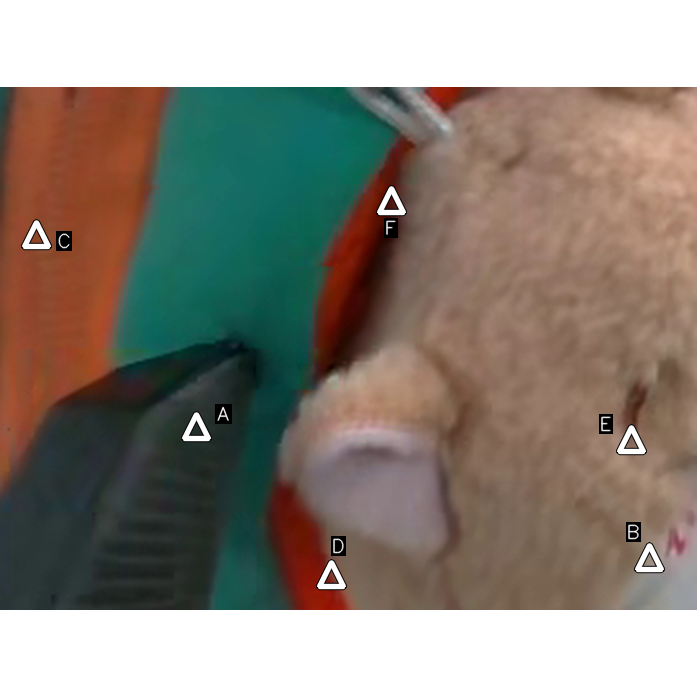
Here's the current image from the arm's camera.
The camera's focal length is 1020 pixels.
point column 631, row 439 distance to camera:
3.4 in.
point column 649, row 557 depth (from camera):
3.5 in.
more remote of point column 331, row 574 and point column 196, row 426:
Point column 331, row 574.
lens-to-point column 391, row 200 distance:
3.9 in.
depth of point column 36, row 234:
4.2 in.
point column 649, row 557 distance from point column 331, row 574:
1.3 in.
